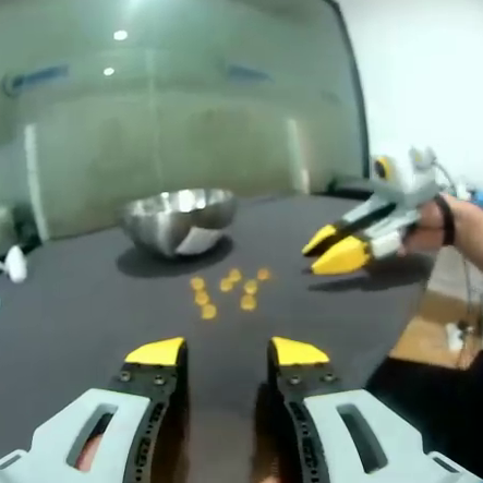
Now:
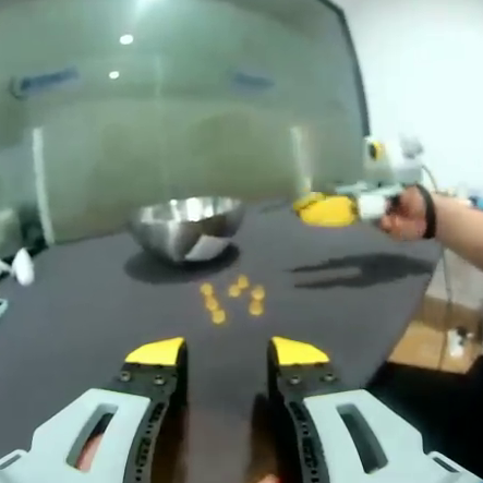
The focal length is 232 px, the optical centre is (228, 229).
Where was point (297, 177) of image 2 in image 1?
[293, 169]
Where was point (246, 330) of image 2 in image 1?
[240, 326]
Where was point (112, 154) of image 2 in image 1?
[106, 149]
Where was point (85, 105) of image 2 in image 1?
[79, 101]
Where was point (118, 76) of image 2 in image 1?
[112, 73]
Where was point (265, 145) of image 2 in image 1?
[261, 139]
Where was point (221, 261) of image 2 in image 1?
[213, 254]
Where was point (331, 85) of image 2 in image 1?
[328, 78]
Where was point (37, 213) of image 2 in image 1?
[31, 210]
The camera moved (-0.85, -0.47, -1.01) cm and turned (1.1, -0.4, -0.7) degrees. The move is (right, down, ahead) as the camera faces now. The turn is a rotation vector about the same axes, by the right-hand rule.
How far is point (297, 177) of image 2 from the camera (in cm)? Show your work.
Same point in image 1: (293, 169)
Lens distortion: small
Without the rotation = (293, 169) rotated by (-1.1, 0.4, 0.7) degrees = (295, 174)
Parallax in y = 174 - 177 = -3 px, too small to triangulate
Depth ~ 105.8 cm
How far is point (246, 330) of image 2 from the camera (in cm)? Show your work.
Same point in image 1: (240, 326)
Lens distortion: too large to triangulate
Depth ~ 20.9 cm
